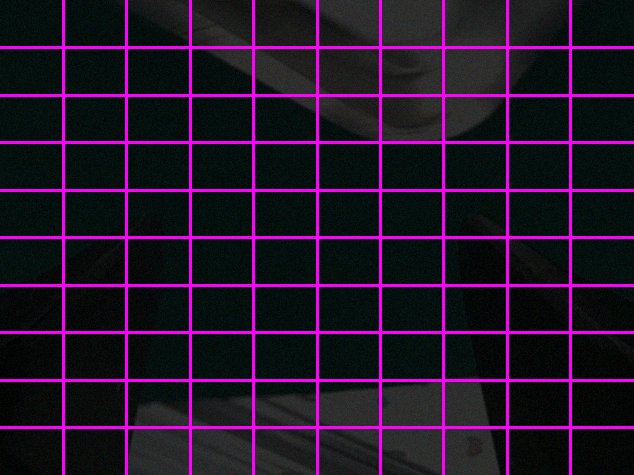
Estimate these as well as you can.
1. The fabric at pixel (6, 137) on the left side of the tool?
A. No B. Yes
B
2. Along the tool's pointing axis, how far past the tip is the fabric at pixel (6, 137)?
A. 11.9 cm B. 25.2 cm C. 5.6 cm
A
